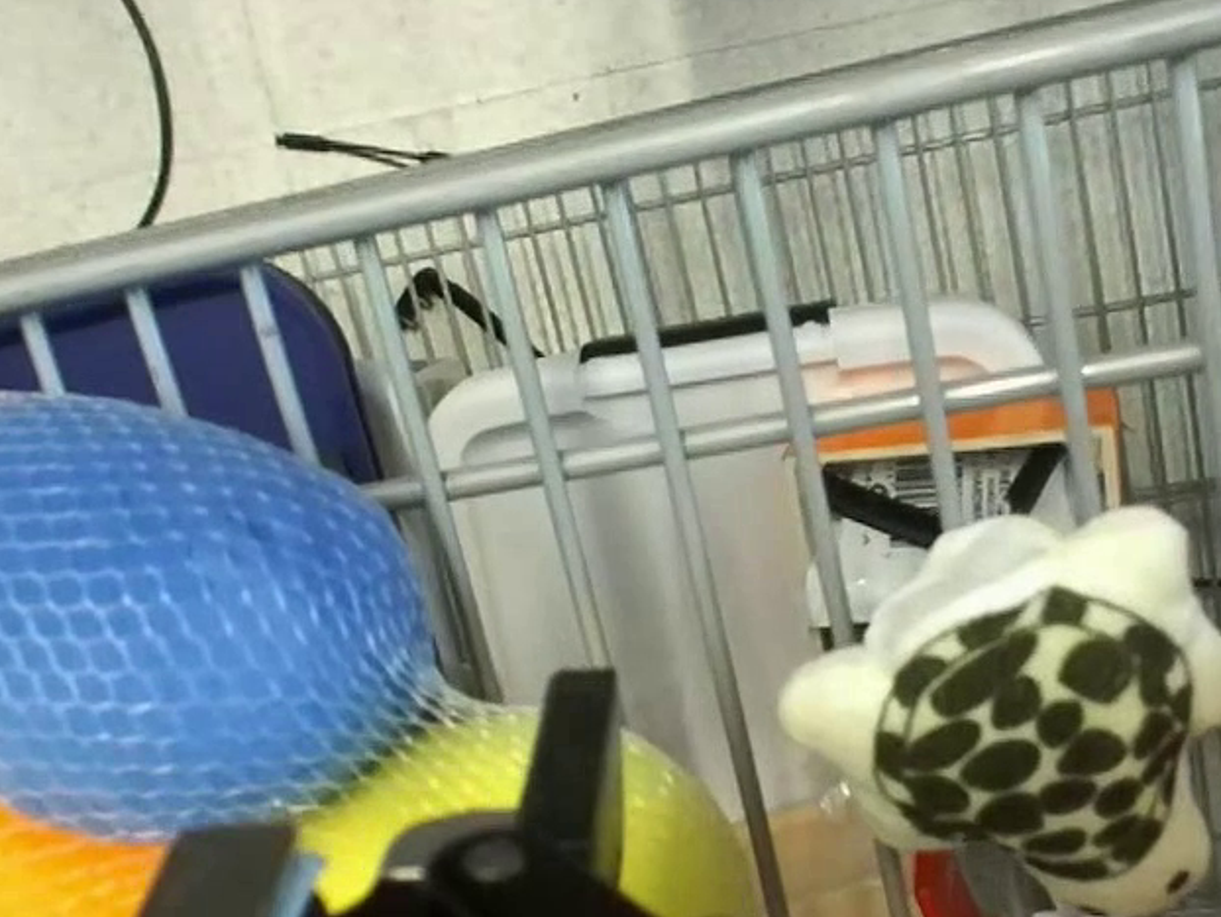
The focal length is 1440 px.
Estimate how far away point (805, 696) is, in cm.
20.9
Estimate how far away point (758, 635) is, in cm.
64.2
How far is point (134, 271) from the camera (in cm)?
22.5
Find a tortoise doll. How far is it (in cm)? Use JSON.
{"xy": [1027, 731], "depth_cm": 19.2}
